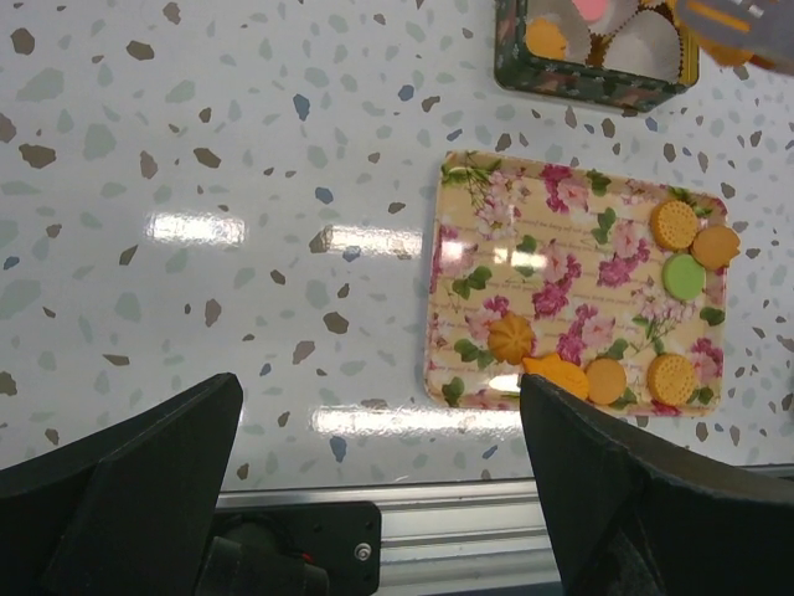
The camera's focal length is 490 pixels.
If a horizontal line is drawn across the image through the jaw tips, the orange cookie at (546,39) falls above it.
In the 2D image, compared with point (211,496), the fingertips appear higher.
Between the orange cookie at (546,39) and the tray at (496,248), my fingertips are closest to the tray.
